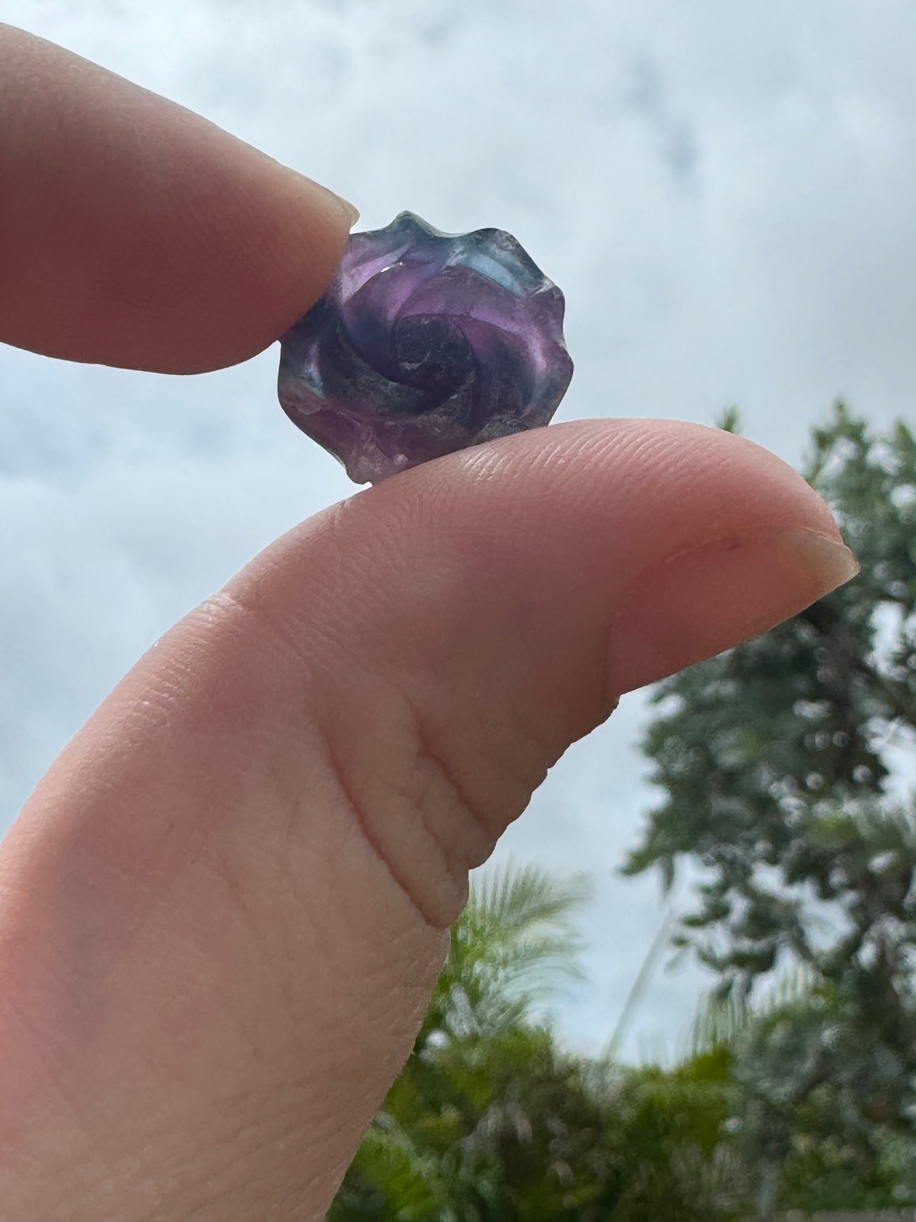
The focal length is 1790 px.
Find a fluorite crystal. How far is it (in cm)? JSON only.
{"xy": [425, 347], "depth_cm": 10.7}
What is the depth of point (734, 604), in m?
0.101
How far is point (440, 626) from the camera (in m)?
0.097
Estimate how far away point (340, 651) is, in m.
0.098
